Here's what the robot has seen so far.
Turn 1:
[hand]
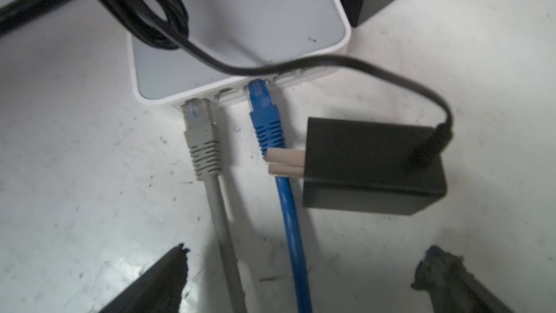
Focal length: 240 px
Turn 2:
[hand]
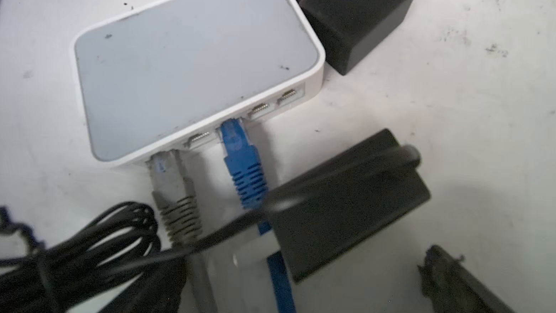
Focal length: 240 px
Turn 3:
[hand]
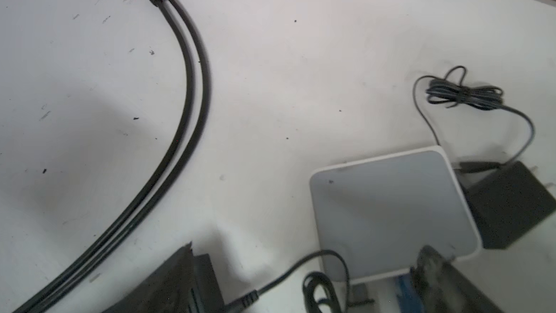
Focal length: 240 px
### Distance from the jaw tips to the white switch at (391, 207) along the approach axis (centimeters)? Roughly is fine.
6 centimeters

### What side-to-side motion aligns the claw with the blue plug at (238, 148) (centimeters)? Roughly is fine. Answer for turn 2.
left by 3 centimeters

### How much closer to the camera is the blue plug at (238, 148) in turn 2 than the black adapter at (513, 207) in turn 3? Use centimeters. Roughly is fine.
6 centimeters

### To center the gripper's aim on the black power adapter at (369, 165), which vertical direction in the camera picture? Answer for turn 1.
up

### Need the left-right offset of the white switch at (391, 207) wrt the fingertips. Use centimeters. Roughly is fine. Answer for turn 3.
right by 6 centimeters

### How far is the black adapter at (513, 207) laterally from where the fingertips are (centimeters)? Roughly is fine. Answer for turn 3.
right by 14 centimeters

